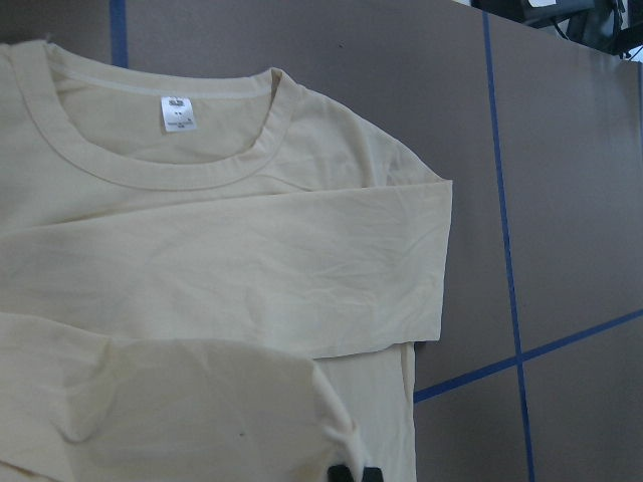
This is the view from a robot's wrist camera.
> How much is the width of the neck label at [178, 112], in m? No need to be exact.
About 0.02 m, judging by the image.
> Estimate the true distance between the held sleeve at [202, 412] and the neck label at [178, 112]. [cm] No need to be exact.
Around 20 cm.
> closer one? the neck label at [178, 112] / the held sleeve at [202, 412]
That's the held sleeve.
